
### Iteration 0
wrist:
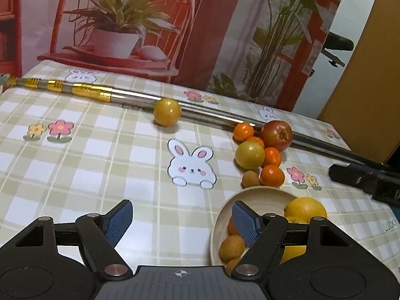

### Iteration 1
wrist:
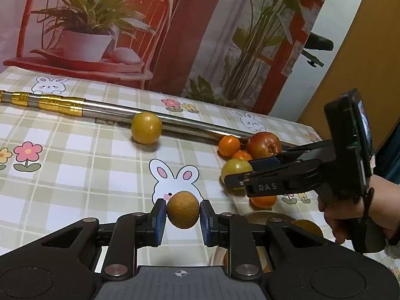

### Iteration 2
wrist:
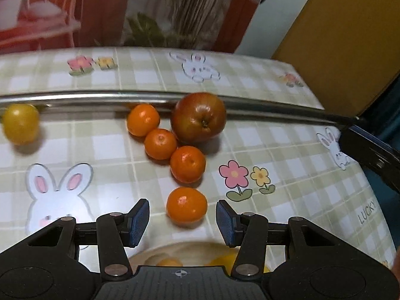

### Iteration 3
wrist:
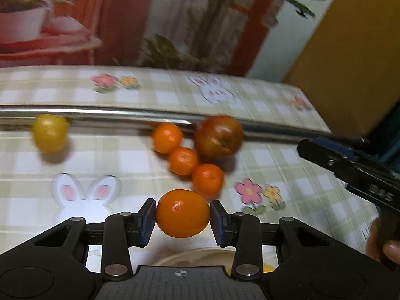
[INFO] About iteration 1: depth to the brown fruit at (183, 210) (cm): 14
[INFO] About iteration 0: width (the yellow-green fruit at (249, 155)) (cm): 5
